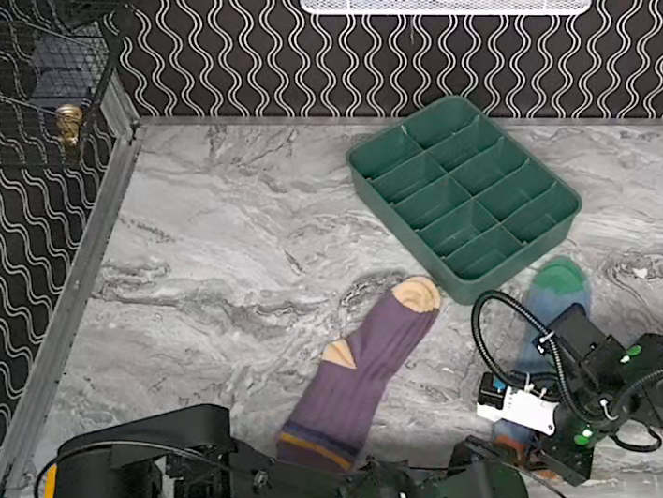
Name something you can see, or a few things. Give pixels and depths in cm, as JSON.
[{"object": "black wire basket", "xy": [22, 60], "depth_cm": 95.7}, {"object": "brass padlock", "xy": [69, 117], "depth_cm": 83.2}, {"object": "green compartment tray", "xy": [457, 188], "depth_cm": 105.4}]
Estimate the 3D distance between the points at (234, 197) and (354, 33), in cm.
32.9
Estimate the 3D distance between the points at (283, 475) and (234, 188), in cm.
68.8
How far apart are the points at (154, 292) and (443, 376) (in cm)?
43.9
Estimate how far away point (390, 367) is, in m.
0.941
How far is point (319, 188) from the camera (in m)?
1.140
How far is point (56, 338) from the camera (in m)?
1.024
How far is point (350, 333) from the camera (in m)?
0.965
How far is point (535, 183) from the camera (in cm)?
106.4
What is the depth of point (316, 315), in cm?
99.1
